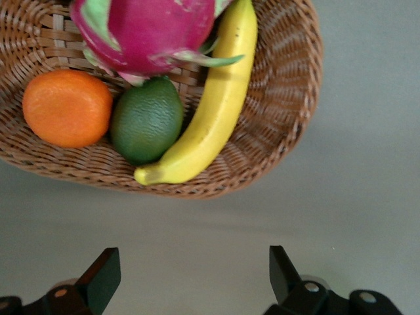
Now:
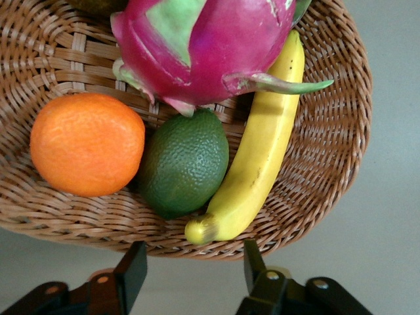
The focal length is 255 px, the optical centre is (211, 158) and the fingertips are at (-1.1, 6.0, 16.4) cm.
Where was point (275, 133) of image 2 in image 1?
[224, 96]
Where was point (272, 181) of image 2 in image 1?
[225, 137]
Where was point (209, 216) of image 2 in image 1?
[156, 164]
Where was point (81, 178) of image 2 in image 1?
[59, 135]
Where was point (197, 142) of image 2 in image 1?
[147, 107]
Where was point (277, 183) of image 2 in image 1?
[241, 137]
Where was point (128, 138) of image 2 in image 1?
[89, 106]
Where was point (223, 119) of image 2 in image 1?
[189, 82]
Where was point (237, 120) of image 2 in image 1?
[202, 82]
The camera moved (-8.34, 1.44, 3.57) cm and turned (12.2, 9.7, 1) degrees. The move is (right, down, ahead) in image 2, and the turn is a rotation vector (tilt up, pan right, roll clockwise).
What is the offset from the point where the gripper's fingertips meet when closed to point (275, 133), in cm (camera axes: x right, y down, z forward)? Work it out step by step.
Match in image 1: (224, 96)
Lens distortion: small
Corrected for the turn = (224, 96) rotated by (-12.2, -9.7, -1) degrees = (180, 152)
Parallax in x = 180 − 275 = -95 px
Pixels from centre = 180 − 211 = -31 px
Depth = (focal length × move right − pixels from centre × move ahead) ÷ parallax = (255 × (-8.34) − (-31) × 3.57) ÷ (-95) = (-2126.7 − (-110.67)) ÷ (-95) = -2016.03 ÷ (-95) = 21.2 cm
Right of the camera = (x − centre x) × depth ÷ focal length = (275 − 211) × 21.2 ÷ 255 = 5.3 cm
Down from the camera = (y − centre y) × depth ÷ focal length = (133 − 158) × 21.2 ÷ 255 = -2.1 cm
Offset = (right, down, depth) − fingertips = (5.3, -2.1, 21.2) − (-1.1, 6.0, 16.4) = (6.4, -8.1, 4.8) cm
Would the fingertips close on that exact spot? no
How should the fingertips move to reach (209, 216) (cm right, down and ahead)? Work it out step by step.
Match in image 1: (156, 164)
Lens distortion: small
Corrected for the turn = (156, 164) rotated by (-12.2, -9.7, -1) degrees = (107, 223)
Parallax in x = 107 − 209 = -102 px
Pixels from centre = 107 − 211 = -104 px
Depth = (focal length × move right − pixels from centre × move ahead) ÷ parallax = (255 × (-8.34) − (-104) × 3.57) ÷ (-102) = (-2126.7 − (-371.28)) ÷ (-102) = -1755.42 ÷ (-102) = 17.2 cm
Right of the camera = (x − centre x) × depth ÷ focal length = (209 − 211) × 17.2 ÷ 255 = -0.1 cm
Down from the camera = (y − centre y) × depth ÷ focal length = (216 − 158) × 17.2 ÷ 255 = 3.9 cm
Offset = (right, down, depth) − fingertips = (-0.1, 3.9, 17.2) − (-1.1, 6.0, 16.4) = (1.0, -2.1, 0.8) cm
Would the fingertips close on that exact spot? no
